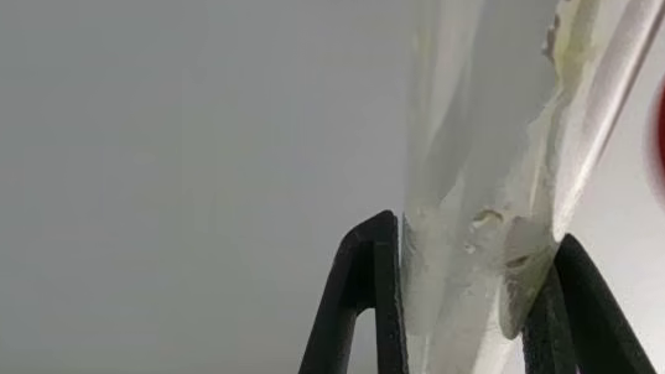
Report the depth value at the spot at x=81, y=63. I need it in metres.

The depth is 0.421 metres.

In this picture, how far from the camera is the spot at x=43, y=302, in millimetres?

That's 498 millimetres.

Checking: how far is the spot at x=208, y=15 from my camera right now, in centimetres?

Somewhere near 42.2 centimetres.

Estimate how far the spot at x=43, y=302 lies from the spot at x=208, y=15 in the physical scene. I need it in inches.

I get 8.2 inches.

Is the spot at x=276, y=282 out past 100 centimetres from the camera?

Nope

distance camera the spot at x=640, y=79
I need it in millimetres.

Maybe 444 millimetres.

